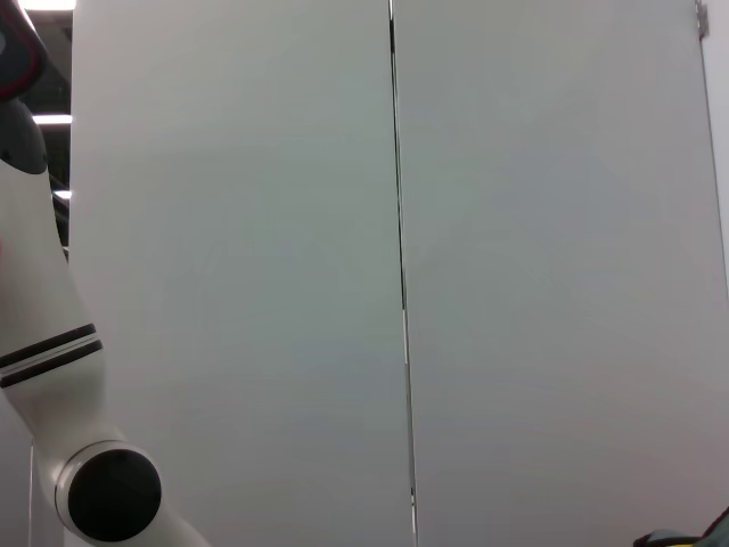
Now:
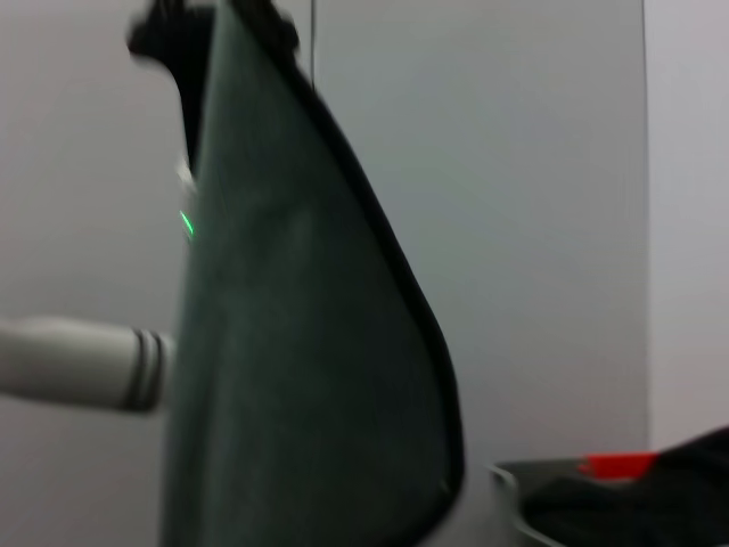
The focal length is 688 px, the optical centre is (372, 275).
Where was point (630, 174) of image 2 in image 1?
[707, 253]
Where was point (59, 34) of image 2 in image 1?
[180, 159]
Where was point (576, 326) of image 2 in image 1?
[663, 402]
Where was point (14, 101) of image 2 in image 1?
[144, 221]
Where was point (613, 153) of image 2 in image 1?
[689, 233]
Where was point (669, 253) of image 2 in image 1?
out of view
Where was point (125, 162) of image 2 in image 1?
[239, 268]
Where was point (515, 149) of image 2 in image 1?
[592, 235]
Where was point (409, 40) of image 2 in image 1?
[487, 140]
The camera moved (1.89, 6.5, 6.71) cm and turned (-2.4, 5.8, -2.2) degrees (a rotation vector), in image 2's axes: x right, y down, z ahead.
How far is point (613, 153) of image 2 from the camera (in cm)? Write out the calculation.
Same point in image 1: (689, 233)
Lens distortion: small
With the camera's turn undone = (689, 233) rotated by (2.4, -5.8, 2.2) degrees = (611, 217)
Parallax in y = 217 - 153 = 64 px
Pixels from centre = 217 - 275 = -58 px
Depth = (focal length * move down - pixels from centre * move ahead) / parallax = (688 * 6.5 - (-58) * 6.71) / 64 = (4472 - (-389.18)) / 64 = 4861.18 / 64 = 76.0 cm
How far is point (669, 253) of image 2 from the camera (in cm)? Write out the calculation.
Same point in image 1: out of view, so can't triangulate
Depth ≈ 75.4 cm
